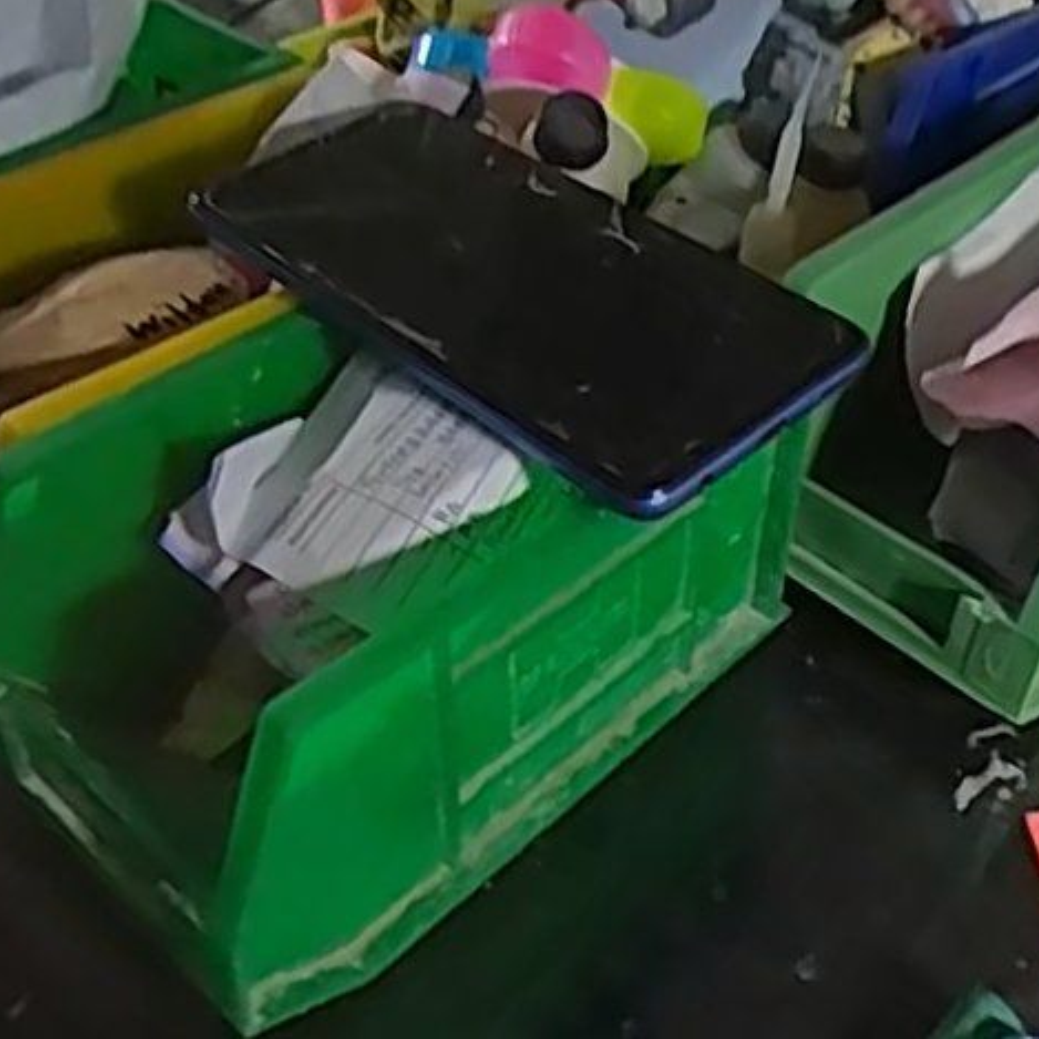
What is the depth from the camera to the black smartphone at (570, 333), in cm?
31.8
